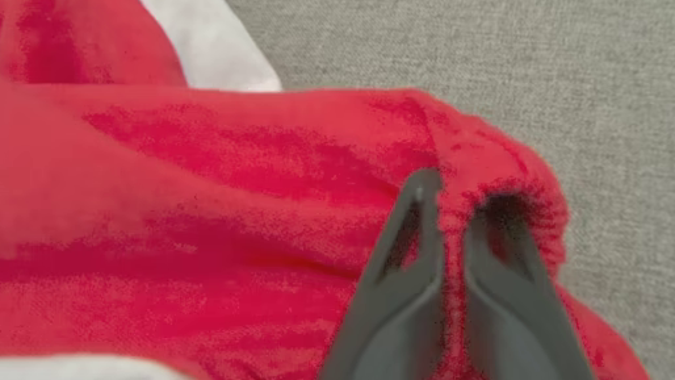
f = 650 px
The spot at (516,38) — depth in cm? ~18 cm
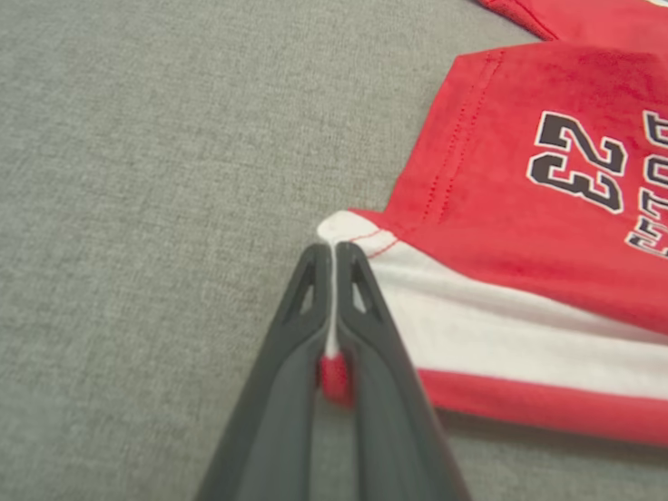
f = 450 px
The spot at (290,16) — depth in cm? ~20 cm
